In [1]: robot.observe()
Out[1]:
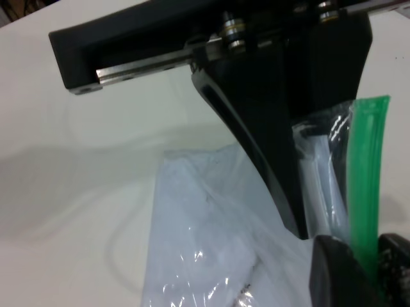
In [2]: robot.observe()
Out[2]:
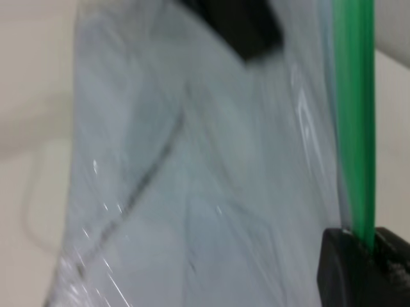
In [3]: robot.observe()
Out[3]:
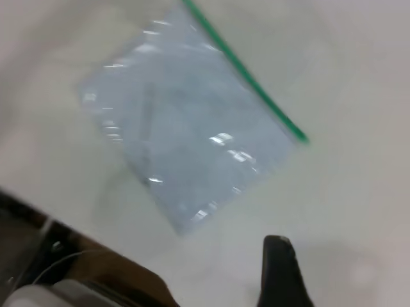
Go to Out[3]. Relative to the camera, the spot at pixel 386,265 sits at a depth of 21.0 inches.
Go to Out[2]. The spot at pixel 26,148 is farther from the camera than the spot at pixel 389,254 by 9.8 inches.
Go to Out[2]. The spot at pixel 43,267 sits 11.8 inches from the camera.
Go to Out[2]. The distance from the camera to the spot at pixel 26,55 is 16.5 inches.
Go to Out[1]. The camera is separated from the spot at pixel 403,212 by 11.8 inches.
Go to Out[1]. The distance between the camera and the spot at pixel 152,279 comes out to 12.3 inches.
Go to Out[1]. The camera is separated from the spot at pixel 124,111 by 17.5 inches.
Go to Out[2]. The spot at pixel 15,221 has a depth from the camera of 12.6 inches.
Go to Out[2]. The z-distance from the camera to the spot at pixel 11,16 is 17.7 inches.
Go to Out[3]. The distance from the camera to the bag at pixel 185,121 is 23.8 inches.
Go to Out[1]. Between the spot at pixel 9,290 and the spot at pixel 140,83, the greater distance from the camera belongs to the spot at pixel 140,83.
